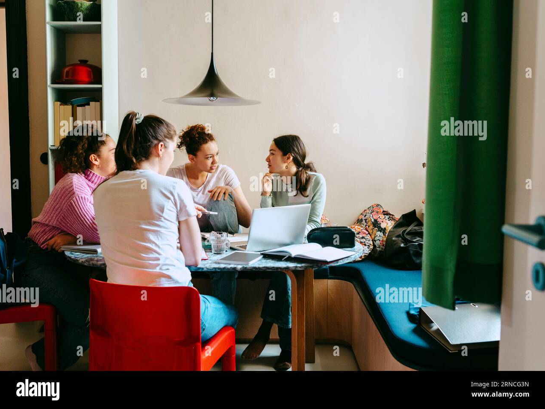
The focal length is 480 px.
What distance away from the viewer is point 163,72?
12.6 feet

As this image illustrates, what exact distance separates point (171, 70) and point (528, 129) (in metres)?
3.37

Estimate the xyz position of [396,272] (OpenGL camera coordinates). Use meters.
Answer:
(0.73, -0.40, -2.85)

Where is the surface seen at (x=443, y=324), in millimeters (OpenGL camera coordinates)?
(633, -441, -1779)

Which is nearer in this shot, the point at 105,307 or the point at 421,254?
the point at 105,307

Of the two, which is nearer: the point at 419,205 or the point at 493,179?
the point at 493,179

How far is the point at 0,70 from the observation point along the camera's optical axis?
5357 mm

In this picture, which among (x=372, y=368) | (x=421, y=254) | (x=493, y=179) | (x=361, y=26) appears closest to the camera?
(x=493, y=179)

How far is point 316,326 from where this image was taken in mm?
3084

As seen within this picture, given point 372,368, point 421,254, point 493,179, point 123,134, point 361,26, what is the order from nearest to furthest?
point 493,179, point 123,134, point 372,368, point 421,254, point 361,26

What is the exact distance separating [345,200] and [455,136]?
2.90 metres

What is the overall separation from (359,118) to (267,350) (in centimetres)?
193

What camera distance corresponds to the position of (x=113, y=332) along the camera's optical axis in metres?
1.65

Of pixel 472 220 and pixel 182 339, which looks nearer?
pixel 472 220

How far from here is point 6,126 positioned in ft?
17.7

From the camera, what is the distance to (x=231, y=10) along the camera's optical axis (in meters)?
3.78

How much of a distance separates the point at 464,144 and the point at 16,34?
382cm

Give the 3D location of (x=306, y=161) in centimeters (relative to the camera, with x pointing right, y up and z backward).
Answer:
(27, 34, -381)

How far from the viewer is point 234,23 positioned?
12.4ft

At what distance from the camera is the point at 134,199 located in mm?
1728

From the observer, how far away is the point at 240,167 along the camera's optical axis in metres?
3.88

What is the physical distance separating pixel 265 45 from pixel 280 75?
0.85 ft

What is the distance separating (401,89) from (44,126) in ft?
9.27
